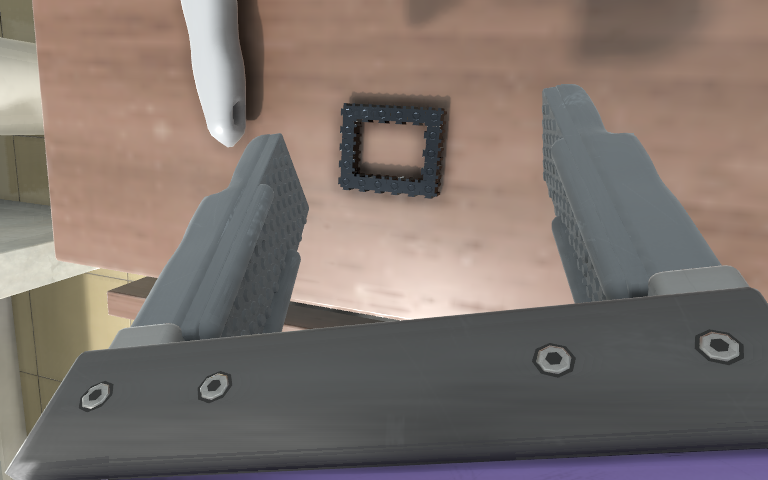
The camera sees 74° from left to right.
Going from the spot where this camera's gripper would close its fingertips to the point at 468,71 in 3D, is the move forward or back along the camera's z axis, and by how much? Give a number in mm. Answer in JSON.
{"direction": "forward", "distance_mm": 73}

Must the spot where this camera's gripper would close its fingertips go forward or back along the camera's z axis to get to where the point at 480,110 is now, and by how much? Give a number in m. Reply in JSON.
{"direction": "forward", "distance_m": 0.074}

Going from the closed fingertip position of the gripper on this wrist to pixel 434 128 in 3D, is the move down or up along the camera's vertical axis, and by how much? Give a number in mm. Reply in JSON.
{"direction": "up", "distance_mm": 24}

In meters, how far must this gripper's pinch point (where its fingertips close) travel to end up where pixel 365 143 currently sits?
0.10

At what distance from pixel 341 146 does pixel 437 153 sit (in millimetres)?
46

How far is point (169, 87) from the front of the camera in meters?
0.27

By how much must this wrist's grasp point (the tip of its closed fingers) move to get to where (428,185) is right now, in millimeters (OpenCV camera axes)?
(11, 1, 80)

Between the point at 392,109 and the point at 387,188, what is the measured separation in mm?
36

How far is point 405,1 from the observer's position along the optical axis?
0.23 meters

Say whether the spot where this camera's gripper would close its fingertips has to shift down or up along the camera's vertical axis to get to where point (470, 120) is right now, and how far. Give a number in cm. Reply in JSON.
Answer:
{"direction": "up", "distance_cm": 2.8}

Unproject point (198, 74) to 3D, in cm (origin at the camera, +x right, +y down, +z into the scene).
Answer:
(-8.4, -7.5, 23.1)

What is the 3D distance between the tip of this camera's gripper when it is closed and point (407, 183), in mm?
83

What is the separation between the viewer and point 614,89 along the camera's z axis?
0.683 feet

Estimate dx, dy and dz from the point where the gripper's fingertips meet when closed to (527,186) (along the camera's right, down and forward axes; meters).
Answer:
(0.054, 0.002, 0.075)

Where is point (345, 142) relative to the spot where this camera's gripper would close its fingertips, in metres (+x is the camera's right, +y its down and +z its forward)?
(-0.027, -0.020, 0.087)

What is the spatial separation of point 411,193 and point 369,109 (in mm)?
43

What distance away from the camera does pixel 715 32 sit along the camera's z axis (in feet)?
0.64

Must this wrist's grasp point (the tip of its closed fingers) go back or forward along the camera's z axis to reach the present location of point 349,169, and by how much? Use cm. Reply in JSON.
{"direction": "forward", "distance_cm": 9.0}

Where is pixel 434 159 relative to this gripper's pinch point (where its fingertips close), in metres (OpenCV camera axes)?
(0.013, -0.010, 0.077)

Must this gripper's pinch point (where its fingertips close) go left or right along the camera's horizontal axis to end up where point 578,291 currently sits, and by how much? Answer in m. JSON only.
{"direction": "right", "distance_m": 0.033}
